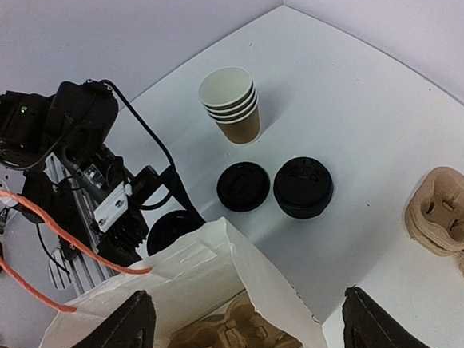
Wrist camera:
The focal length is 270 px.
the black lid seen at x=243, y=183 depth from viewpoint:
17.6 in.
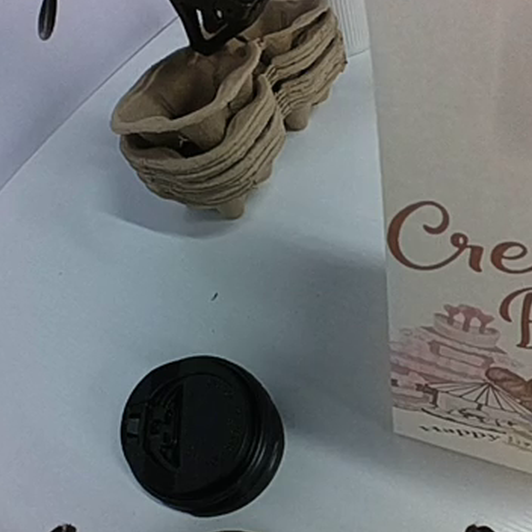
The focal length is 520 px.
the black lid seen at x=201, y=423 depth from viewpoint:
10.8 in.
